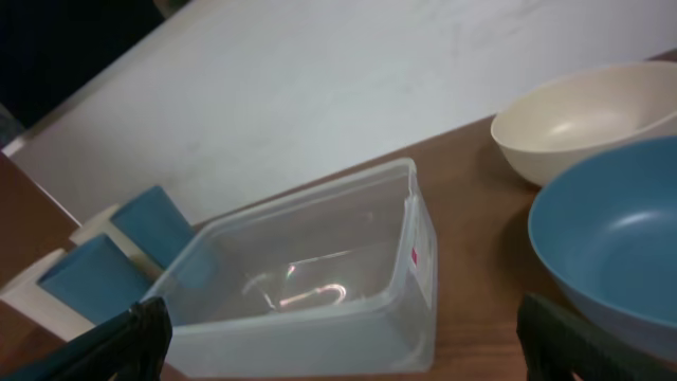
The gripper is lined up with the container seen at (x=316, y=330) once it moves 1 in left and 5 in down.
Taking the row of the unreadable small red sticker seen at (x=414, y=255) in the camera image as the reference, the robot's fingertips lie below it.
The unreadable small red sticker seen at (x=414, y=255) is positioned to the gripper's right.
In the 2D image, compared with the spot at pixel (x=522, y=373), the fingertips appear higher.
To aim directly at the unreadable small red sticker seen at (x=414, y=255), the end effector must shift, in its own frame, down.
